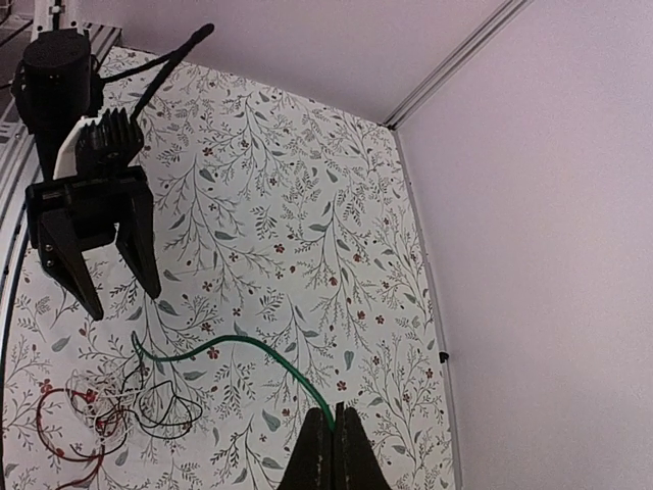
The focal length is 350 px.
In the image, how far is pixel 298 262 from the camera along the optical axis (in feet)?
1.821

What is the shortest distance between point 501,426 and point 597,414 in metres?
0.183

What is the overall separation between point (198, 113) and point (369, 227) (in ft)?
1.282

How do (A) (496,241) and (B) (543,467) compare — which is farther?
(A) (496,241)

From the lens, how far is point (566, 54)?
18.84 inches

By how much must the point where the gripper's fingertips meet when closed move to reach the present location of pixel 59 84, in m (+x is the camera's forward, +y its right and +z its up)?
(0.089, -0.196, 0.167)

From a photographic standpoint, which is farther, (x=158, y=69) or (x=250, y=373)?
(x=158, y=69)

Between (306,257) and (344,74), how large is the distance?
1.572 feet

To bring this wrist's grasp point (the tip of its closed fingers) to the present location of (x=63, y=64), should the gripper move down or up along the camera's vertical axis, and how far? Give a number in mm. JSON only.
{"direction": "up", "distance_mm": 178}

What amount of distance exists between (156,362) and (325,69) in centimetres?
70.4

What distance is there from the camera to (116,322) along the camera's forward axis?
0.375 meters

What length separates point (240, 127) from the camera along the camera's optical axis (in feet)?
2.019

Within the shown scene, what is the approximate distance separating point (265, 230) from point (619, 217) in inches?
22.03

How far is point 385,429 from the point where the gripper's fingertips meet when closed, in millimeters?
485

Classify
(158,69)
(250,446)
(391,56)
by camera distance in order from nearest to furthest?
(250,446), (158,69), (391,56)

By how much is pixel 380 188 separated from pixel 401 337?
32.0 centimetres

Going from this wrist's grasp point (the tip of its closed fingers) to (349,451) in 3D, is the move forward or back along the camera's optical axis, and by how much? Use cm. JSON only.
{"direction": "back", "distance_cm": 2.5}

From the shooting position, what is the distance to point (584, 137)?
0.455m

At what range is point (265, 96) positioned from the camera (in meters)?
0.686

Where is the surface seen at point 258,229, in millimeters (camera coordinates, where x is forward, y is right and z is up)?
(544, -110, 21)

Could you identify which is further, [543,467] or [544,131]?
[544,131]

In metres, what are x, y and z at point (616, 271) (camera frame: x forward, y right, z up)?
(0.390, 0.427, -0.042)

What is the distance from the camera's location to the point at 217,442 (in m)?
0.375

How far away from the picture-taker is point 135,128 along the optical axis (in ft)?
0.567

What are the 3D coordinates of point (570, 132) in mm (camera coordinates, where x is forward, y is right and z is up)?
(478, 418, 190)

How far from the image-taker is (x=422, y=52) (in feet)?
2.355

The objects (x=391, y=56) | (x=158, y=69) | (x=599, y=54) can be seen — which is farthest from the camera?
(x=391, y=56)
